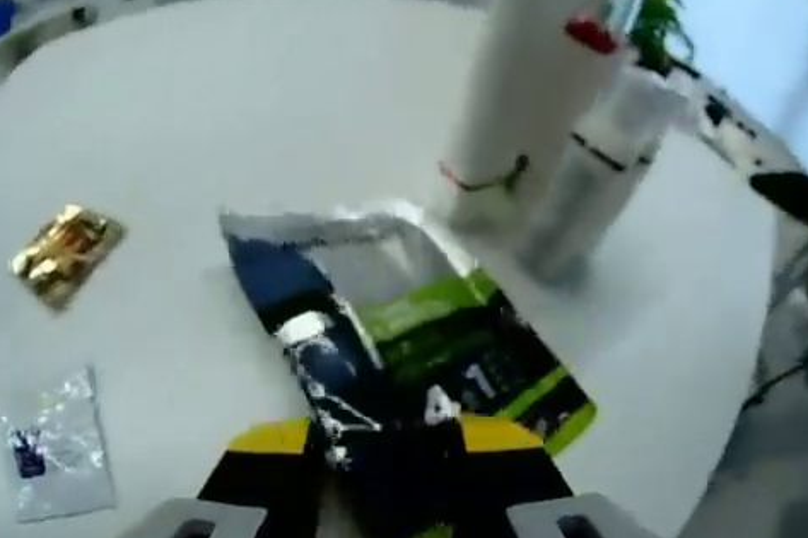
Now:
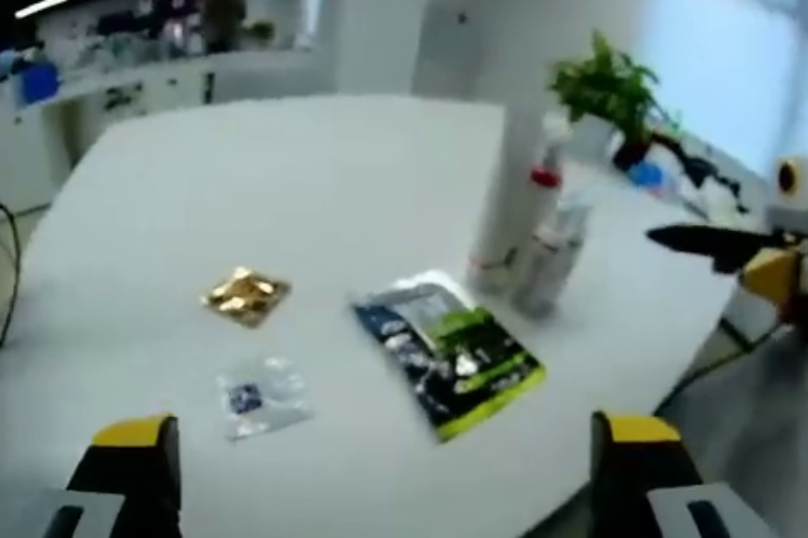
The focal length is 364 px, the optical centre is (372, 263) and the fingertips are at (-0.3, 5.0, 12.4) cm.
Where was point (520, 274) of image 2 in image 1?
[537, 205]
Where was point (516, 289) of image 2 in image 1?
[531, 233]
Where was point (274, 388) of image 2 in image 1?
[54, 439]
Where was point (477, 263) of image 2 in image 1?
[455, 179]
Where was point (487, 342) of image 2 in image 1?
[490, 350]
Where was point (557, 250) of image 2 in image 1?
[622, 167]
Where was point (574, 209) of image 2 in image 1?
[663, 94]
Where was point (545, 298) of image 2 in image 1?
[580, 251]
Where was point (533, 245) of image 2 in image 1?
[574, 152]
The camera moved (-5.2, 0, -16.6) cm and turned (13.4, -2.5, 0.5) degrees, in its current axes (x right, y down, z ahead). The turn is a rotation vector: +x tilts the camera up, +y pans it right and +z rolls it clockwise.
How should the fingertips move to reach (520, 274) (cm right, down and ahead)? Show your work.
Same point in image 1: (537, 205)
Lens distortion: small
Without the rotation = (537, 205) rotated by (-13.4, 2.5, -0.5) degrees = (555, 289)
Disparity in x = 555 − 520 = 35 px
Pixels from centre = 555 − 372 = 183 px
Depth = (focal length × move right − pixels from centre × move ahead) ÷ disparity = (364 × (-5.2) − 183 × (-16.6)) ÷ 35 = (-1892.8 − (-3037.8)) ÷ 35 = 1145 ÷ 35 = 32.7 cm
Right of the camera ≈ 14.1 cm
Down from the camera ≈ 1.0 cm
Offset = (right, down, depth) − fingertips = (14.1, 1.0, 32.7) − (-0.3, 5.0, 12.4) = (14.4, -4.0, 20.3) cm
Between the fingers? no
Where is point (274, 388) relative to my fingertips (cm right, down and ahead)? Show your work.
Same point in image 1: (54, 439)
Lens distortion: too large to triangulate
Estimated depth ≈ 24.8 cm
Right of the camera ≈ -7.2 cm
Down from the camera ≈ 9.2 cm
Offset = (right, down, depth) − fingertips = (-7.2, 9.2, 24.8) − (-0.3, 5.0, 12.4) = (-6.9, 4.2, 12.4) cm
Between the fingers? no
